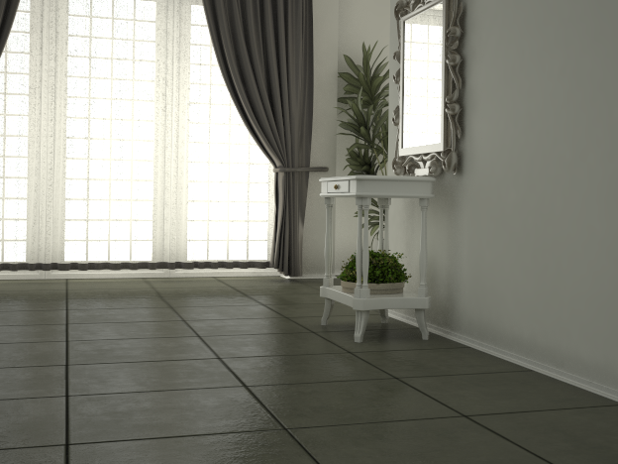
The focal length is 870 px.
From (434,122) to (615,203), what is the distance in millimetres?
1541

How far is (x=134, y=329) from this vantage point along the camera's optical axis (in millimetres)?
4602

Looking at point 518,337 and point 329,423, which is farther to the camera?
point 518,337

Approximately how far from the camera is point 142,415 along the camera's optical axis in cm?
279

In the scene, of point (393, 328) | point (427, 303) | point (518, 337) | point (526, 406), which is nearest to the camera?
point (526, 406)

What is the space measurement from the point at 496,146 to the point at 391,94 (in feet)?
4.68

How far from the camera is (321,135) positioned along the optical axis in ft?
25.1

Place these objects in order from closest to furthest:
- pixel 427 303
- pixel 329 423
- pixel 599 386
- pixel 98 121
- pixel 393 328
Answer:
pixel 329 423 → pixel 599 386 → pixel 427 303 → pixel 393 328 → pixel 98 121

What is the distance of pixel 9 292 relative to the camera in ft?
20.7

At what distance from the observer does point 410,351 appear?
3980 millimetres

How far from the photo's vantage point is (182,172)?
7343 millimetres

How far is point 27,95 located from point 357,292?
392cm

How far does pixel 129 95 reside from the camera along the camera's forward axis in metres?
7.20

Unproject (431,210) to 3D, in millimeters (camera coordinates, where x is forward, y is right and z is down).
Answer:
(4637, 654, -114)

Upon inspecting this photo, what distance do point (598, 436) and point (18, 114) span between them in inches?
219

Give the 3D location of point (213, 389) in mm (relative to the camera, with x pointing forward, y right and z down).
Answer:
(3181, -339, 560)

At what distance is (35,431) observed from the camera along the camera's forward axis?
2609 millimetres

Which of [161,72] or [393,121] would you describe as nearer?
[393,121]

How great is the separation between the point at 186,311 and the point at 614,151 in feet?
9.93

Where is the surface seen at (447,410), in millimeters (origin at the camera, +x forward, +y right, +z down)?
(2853, 451, 583)

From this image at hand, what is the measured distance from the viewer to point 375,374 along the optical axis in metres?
3.46

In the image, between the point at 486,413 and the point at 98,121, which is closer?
the point at 486,413

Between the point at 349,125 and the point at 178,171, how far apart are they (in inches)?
57.7
